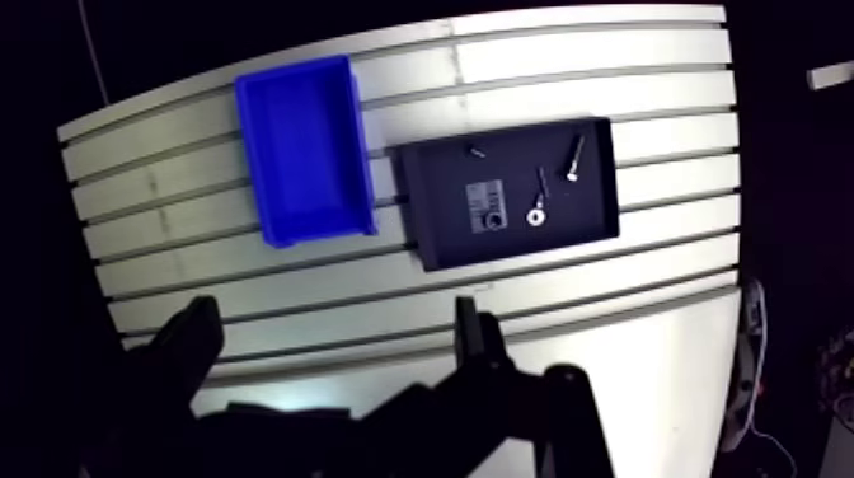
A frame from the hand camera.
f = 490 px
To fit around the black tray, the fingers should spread 0.130 m.
